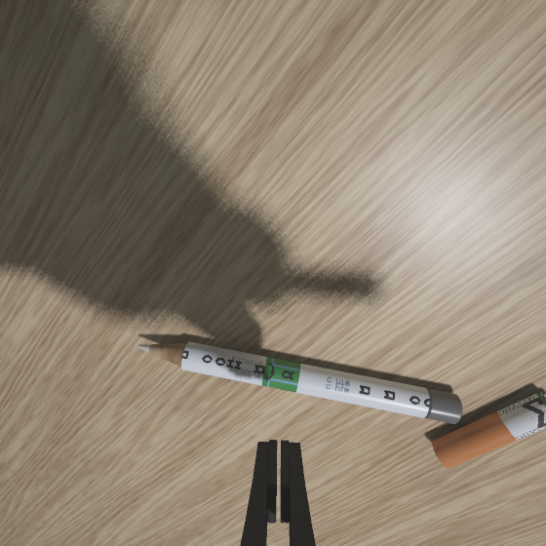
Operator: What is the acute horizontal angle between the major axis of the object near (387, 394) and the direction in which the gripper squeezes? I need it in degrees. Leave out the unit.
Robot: 8
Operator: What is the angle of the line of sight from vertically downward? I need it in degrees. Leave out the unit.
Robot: 27
